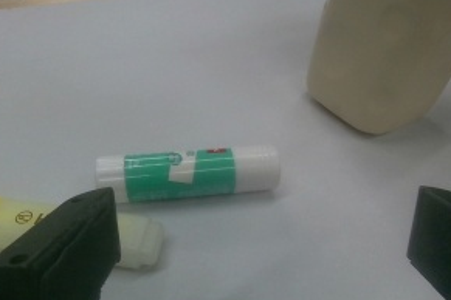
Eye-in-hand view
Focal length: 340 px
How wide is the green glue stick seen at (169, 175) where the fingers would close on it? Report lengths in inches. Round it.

1 inch

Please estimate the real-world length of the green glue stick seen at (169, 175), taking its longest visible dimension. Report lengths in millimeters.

95 millimeters

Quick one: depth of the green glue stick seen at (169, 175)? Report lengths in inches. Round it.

7 inches

